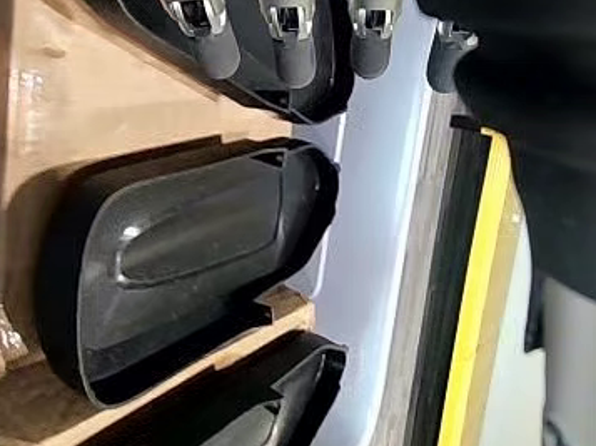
Operator: what depth is the spot at pixel 241,390 at
[millimeters]
Robot: 352
Operator: What distance is the spot at pixel 286,254 from the camera at in millimeters?
Robot: 424
Operator: Quick one: depth of the spot at pixel 49,37 in millimeters?
Robot: 234
Operator: Which one is closer up, the spot at pixel 411,94 or the spot at pixel 189,319?
Robot: spot at pixel 189,319
